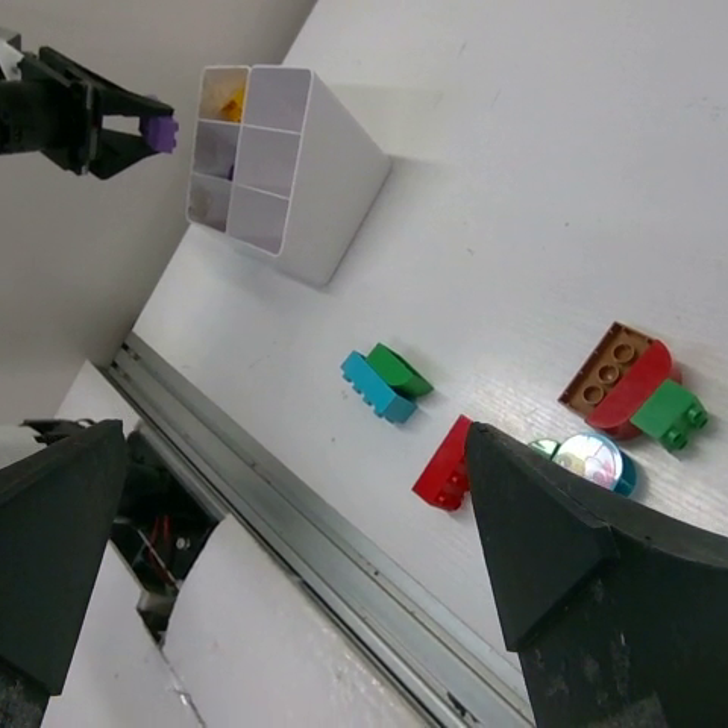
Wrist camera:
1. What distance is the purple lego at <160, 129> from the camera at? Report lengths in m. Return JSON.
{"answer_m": 0.550}
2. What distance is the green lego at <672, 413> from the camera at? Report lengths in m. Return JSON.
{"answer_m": 0.323}
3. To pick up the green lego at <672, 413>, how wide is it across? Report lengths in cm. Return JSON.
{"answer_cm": 3.0}
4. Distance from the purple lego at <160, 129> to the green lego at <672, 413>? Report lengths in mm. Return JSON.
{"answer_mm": 476}
